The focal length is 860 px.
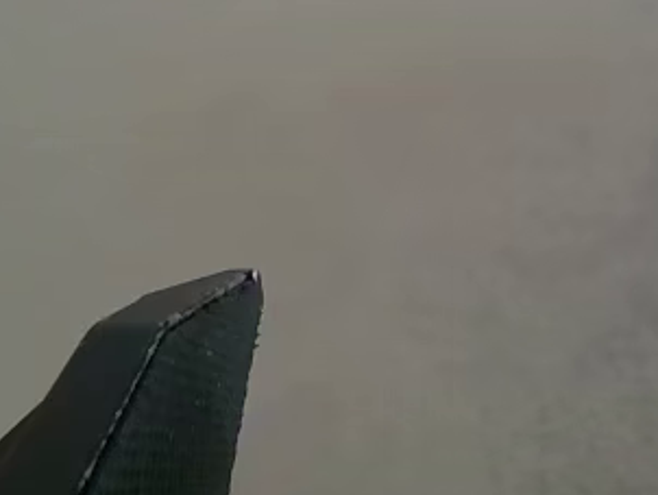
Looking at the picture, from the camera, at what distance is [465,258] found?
214mm

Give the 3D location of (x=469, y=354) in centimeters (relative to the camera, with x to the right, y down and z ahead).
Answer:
(3.2, 2.4, 19.4)

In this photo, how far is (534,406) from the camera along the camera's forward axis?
18.3 centimetres

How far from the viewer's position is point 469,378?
190 millimetres

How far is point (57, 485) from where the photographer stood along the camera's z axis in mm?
65

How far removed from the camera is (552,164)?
235 millimetres

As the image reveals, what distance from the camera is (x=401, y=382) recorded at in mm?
192

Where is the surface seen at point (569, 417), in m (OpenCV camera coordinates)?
(0.051, 0.036, 0.180)

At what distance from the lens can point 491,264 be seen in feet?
0.69

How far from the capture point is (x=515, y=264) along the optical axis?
212 millimetres

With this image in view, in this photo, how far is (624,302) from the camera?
199mm

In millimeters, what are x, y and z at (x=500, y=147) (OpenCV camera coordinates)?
(49, -28, 242)

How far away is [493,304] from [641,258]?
4.1 cm

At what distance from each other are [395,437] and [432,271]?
47 mm
